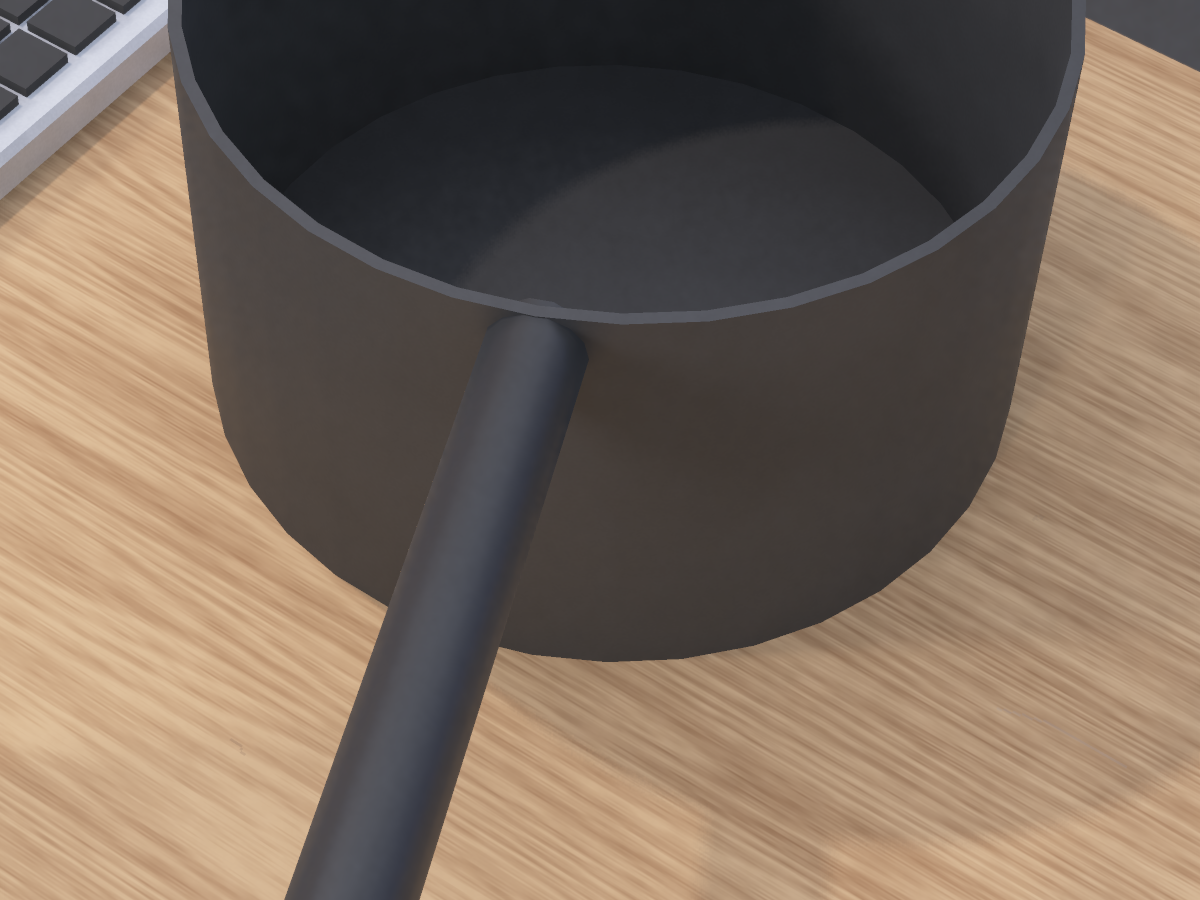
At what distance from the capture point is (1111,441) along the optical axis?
84.3 centimetres

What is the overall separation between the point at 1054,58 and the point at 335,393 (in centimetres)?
17.9

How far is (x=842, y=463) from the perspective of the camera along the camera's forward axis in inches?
29.93

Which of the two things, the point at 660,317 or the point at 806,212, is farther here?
the point at 806,212

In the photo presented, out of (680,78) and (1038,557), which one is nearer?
(1038,557)

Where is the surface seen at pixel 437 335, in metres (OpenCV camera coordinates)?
(-0.033, -0.023, 0.722)

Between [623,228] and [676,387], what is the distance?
162 millimetres

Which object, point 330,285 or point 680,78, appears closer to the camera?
point 330,285

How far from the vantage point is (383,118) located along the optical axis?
2.960ft

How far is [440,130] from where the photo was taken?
900mm

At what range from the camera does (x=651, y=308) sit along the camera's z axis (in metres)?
0.861

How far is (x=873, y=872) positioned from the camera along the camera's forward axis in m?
0.761

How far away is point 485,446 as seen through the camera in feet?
2.214

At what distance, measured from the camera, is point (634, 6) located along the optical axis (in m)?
0.902

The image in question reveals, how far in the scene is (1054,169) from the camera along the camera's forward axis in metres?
0.762

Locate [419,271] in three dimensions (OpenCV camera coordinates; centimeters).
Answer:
(-4.4, -4.4, 86.8)

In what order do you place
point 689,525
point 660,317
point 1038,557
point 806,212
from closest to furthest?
1. point 660,317
2. point 689,525
3. point 1038,557
4. point 806,212

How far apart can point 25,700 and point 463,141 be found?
0.198 metres

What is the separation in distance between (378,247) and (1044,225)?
0.589 feet

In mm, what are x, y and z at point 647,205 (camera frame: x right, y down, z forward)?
(12, -61, 884)

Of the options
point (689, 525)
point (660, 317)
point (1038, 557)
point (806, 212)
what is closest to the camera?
point (660, 317)

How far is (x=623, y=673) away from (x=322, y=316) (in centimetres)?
11.4

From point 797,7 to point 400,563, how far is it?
19.3cm
